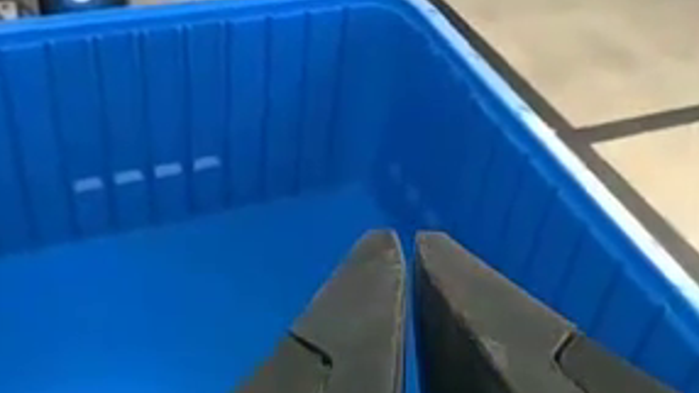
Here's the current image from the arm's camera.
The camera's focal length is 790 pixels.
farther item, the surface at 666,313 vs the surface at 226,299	the surface at 226,299
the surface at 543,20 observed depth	109.7 inches
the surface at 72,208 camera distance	24.6 inches
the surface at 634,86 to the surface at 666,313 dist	89.9 inches
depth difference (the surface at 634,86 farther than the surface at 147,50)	77.1 inches
